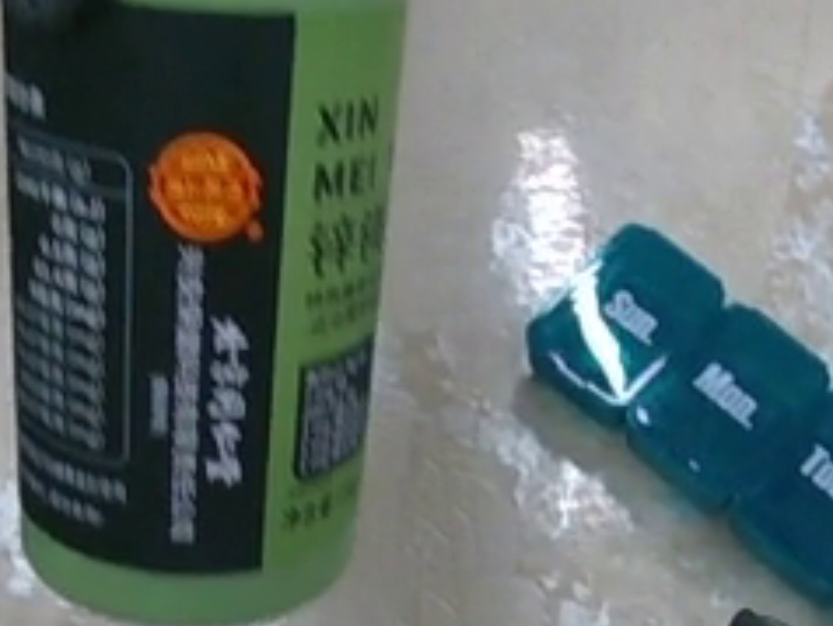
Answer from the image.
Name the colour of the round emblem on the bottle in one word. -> Orange
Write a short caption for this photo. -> Bottle beside a weekly pill organizer
From end to end, how long is the black label near (x=215, y=187)? (in mm) Leave out the unit. -> 69
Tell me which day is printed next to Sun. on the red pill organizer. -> Mon., but the organizer is teal
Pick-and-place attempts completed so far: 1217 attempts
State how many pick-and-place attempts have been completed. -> 1217 attempts
